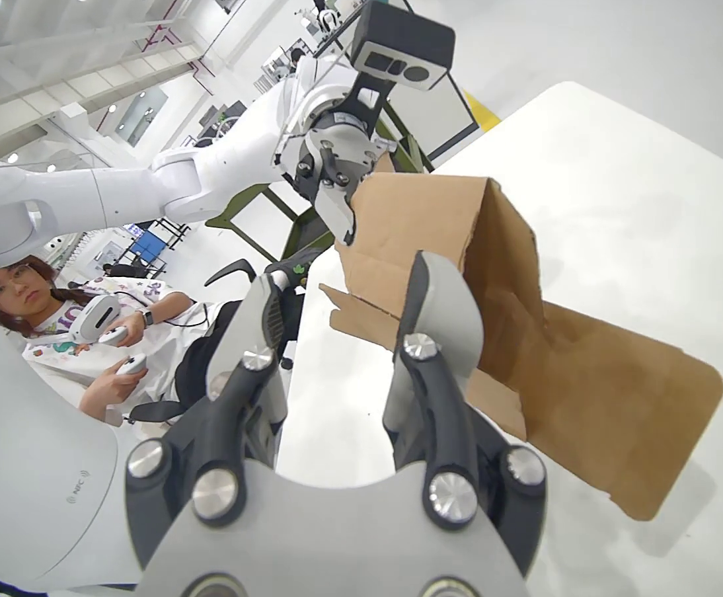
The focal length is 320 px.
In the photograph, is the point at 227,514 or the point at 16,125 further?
the point at 16,125

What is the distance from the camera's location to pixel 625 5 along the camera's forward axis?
126.6 centimetres

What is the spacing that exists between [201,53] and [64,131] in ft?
9.23

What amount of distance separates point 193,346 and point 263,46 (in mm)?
6287

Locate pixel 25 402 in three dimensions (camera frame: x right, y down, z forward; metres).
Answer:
(-0.395, 0.124, 0.337)

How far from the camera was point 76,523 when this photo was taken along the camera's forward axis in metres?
0.36

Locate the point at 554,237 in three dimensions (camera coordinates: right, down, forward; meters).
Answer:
(0.214, -0.068, 0.351)

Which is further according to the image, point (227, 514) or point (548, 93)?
point (548, 93)

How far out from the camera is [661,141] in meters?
0.32

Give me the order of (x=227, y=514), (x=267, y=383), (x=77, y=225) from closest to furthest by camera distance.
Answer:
(x=227, y=514) → (x=267, y=383) → (x=77, y=225)

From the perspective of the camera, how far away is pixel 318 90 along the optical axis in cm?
29.3

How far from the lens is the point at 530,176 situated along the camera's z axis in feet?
1.37

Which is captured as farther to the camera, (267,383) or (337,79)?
(337,79)

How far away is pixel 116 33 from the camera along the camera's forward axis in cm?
461.3

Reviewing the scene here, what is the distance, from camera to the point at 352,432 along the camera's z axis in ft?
1.33

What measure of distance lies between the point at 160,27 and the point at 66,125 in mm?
2764

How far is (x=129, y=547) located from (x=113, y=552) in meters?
0.02

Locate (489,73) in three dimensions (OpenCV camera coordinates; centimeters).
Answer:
(74.5, -131.1, 173.0)

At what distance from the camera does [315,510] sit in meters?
0.06

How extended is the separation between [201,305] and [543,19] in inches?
92.59

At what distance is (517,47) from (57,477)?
2.47 metres

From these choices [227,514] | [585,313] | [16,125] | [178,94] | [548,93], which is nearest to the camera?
[227,514]

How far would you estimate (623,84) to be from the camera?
1087mm
